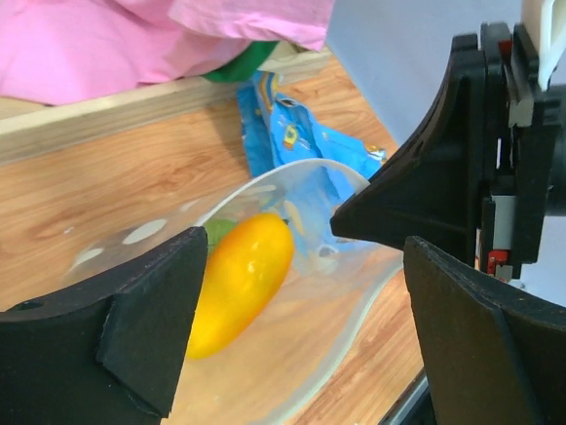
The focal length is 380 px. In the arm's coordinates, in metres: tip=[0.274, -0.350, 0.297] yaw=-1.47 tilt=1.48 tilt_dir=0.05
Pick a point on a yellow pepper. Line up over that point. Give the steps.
Yellow pepper: pixel (246, 269)
Spot straight below the gripper: (200, 328)
Offset right in the picture ~ 0.020 m
Offset up in the picture ~ 0.038 m
Picture right, in the arm's axes = (cos(yaw), sin(yaw)) = (cos(-1.47), sin(-1.47)) = (0.101, -0.995)
Picture up, in the arm's axes = (-sin(yaw), cos(yaw)) = (0.995, 0.101)
Move = offset right * picture right + offset up * picture up = 0.020 * (0.101, -0.995) + 0.038 * (0.995, 0.101) = (0.040, -0.016) m
Target = tip + move = (0.274, -0.350) + (0.040, -0.016) = (0.314, -0.366) m
Length of the move = sqrt(0.040**2 + (-0.016)**2) = 0.043 m
Already lined up (within 0.02 m)? 0.043 >= 0.02, so no
